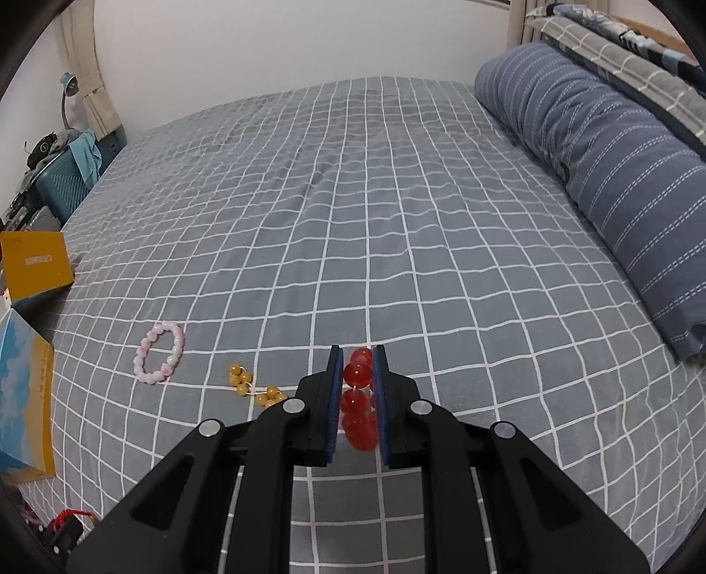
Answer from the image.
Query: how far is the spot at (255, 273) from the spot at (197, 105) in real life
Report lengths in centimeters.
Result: approx 100.2 centimeters
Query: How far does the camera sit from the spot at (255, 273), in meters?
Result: Looks like 0.296 meters.
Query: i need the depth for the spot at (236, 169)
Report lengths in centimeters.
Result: Maybe 49.8 centimeters.
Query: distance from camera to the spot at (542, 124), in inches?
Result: It's roughly 14.9 inches from the lens.
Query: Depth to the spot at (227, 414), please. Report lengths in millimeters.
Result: Close to 189 millimeters.
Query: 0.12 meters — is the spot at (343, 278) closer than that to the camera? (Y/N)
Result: N
